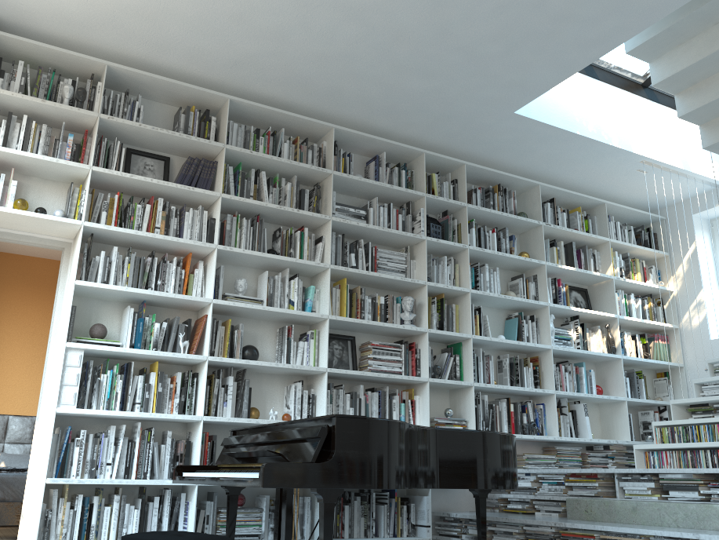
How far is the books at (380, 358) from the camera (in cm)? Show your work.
Opposite edges: (359, 359), (401, 357)
Real span ≈ 31.9 cm
Apparent span = sqrt((401 - 359)^2 + (359 - 357)^2) = 42 px
Focal length ≈ 700 px
Depth = focal length * real span / apparent span = 700 * 31.9 / 42 = 531.7 cm
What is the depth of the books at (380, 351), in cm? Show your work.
Opposite edges: (364, 350), (401, 353)
Real span ≈ 27.6 cm
Apparent span = sqrt((401 - 364)^2 + (353 - 350)^2) = 37 px
Depth = focal length * real span / apparent span = 700 * 27.6 / 37 = 522.2 cm
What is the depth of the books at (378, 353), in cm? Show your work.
Opposite edges: (361, 352), (401, 355)
Real span ≈ 30.2 cm
Apparent span = sqrt((401 - 361)^2 + (355 - 352)^2) = 40 px
Depth = focal length * real span / apparent span = 700 * 30.2 / 40 = 528.5 cm
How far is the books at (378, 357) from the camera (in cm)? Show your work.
Opposite edges: (360, 355), (401, 358)
Real span ≈ 31.2 cm
Apparent span = sqrt((401 - 360)^2 + (358 - 355)^2) = 41 px
Depth = focal length * real span / apparent span = 700 * 31.2 / 41 = 532.7 cm
